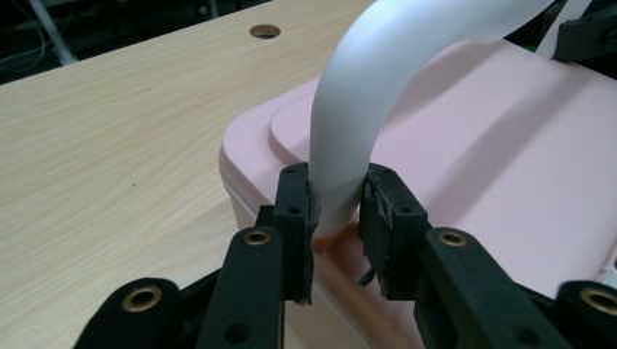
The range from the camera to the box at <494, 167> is 15 cm.
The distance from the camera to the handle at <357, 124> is 8 cm.
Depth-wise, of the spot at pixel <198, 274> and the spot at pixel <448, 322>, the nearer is the spot at pixel <448, 322>.
